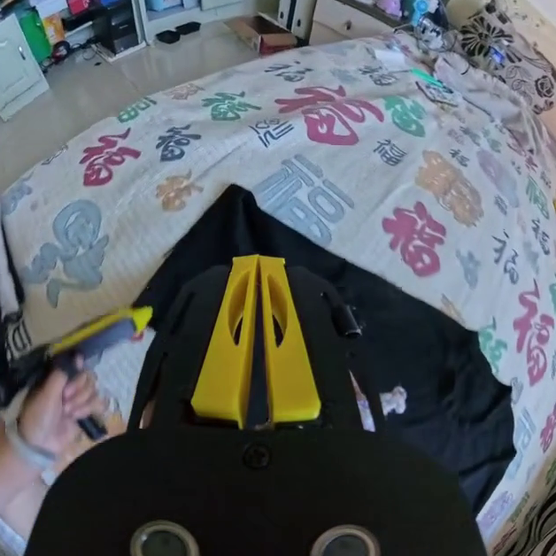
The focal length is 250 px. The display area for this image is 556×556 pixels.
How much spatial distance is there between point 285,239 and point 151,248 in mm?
168

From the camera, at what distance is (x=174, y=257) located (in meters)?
0.279

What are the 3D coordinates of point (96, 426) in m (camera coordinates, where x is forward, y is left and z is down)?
(0.207, 0.203, 0.173)

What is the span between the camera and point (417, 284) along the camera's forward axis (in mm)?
323

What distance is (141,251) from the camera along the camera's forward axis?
27.7 centimetres

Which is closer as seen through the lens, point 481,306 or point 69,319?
point 69,319

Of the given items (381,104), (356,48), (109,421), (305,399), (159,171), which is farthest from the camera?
(356,48)

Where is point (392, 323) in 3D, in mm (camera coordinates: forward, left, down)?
(300, -147, 59)

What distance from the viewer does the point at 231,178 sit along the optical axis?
31.9cm

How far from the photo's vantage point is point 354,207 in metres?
0.340

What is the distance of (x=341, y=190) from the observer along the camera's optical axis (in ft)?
1.132

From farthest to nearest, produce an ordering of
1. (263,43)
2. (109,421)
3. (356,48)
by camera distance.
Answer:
1. (263,43)
2. (356,48)
3. (109,421)

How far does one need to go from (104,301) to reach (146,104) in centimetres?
36.3

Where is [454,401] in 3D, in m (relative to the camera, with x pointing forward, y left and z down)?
(0.277, -0.250, 0.175)

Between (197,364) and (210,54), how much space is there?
1.791 m

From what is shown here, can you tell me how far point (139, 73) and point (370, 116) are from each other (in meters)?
1.429

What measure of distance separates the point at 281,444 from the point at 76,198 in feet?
1.344

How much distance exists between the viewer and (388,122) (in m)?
0.417

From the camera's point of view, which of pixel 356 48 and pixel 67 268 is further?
pixel 356 48

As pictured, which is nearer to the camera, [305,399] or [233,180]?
[305,399]

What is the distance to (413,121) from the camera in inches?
17.17

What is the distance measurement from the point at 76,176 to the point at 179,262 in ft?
0.799

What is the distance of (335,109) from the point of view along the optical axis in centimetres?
38.6
